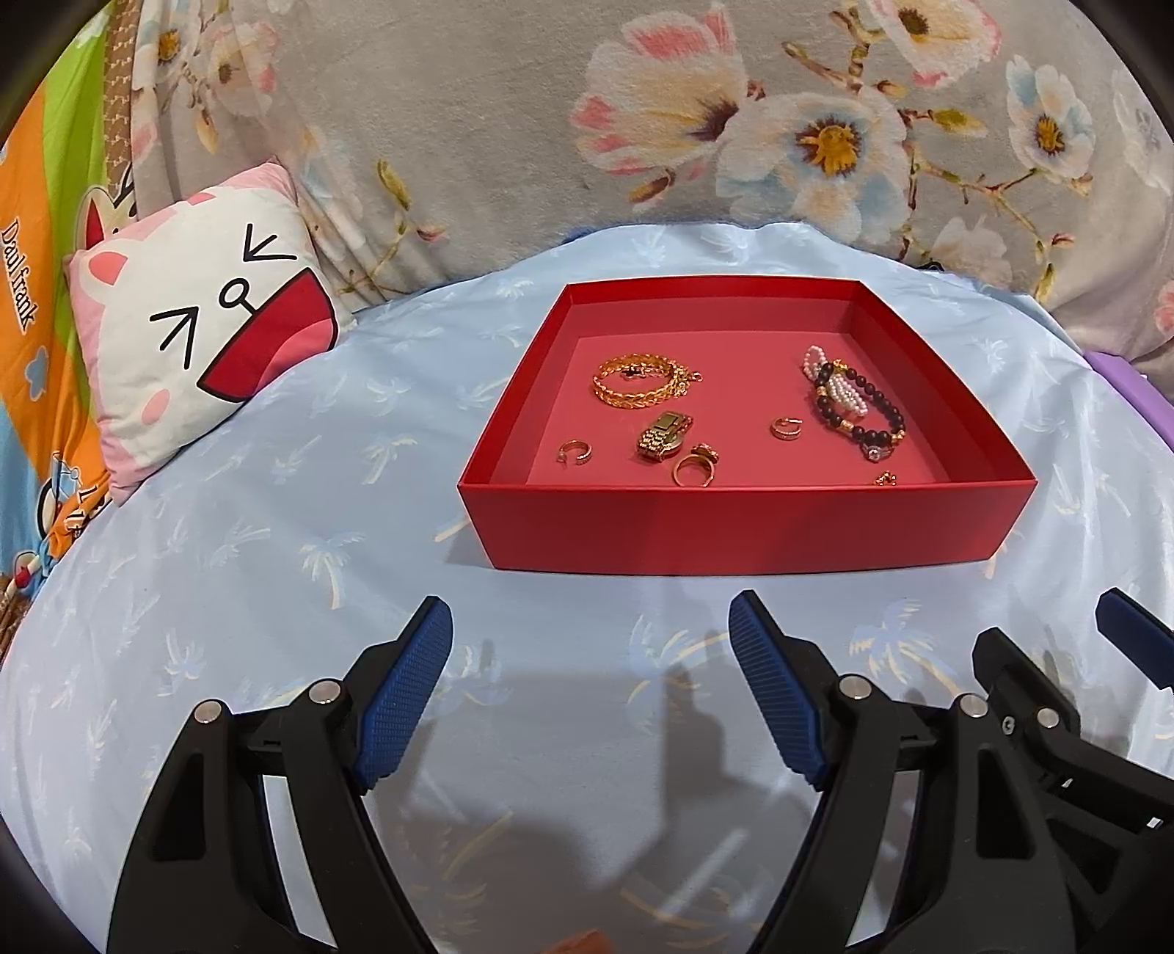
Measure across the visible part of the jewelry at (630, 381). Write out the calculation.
Real size ≈ 6.7 cm
Edges: (593, 381), (693, 381)
Size in pixels = 693 - 593 = 100 px
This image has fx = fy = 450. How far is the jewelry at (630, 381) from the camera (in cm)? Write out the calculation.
Depth = focal length × real size / size in pixels = 450 × 6.7 / 100 = 30.1 cm
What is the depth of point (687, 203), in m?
0.406
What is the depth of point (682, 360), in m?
0.311
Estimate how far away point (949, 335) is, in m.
0.280
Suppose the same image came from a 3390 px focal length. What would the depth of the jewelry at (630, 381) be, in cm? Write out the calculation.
Depth = focal length × real size / size in pixels = 3390 × 6.7 / 100 = 227.1 cm
